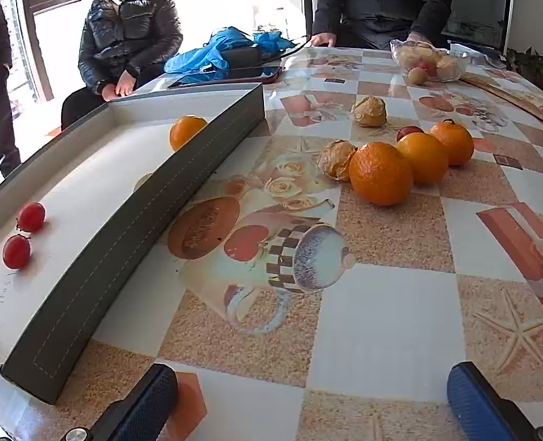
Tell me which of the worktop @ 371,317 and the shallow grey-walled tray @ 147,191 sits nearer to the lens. worktop
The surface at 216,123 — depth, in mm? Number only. 218
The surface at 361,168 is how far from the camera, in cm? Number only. 16.6
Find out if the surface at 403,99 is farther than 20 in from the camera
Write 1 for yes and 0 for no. 0
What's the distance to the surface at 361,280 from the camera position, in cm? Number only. 13.9
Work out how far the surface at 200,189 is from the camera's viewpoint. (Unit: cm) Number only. 21.3
